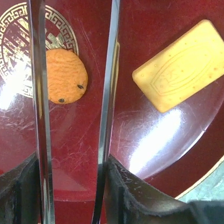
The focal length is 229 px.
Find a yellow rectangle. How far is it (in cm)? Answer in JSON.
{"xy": [183, 65], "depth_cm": 14.4}
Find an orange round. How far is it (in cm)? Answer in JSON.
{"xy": [67, 76], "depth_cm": 16.7}
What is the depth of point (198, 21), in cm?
14.1
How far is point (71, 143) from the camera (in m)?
0.20
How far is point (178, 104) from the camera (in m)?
0.16
